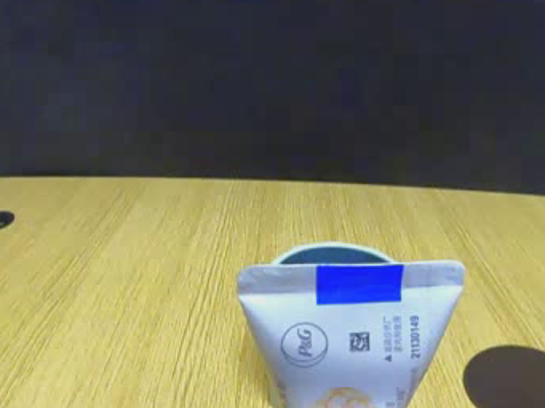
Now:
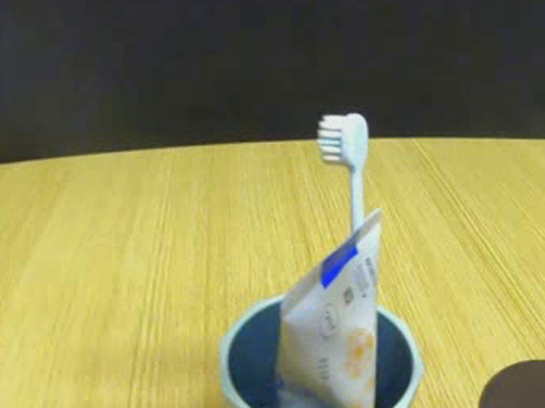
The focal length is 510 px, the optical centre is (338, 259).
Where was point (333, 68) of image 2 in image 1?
[370, 120]
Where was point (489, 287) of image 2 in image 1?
[483, 294]
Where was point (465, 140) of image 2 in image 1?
[480, 189]
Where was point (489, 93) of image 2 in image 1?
[501, 149]
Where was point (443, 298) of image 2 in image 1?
hidden
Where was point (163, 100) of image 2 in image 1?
[230, 137]
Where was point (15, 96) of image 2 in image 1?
[104, 120]
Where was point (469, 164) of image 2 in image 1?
[479, 207]
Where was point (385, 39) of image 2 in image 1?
[415, 99]
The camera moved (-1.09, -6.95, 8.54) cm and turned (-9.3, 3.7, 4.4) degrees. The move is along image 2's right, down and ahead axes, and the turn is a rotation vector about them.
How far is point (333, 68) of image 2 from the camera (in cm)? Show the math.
Match in image 1: (370, 120)
Lens distortion: too large to triangulate
Estimated depth ≈ 46.6 cm
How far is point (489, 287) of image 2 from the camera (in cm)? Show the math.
Match in image 1: (483, 294)
Lens distortion: too large to triangulate
Estimated depth ≈ 36.5 cm
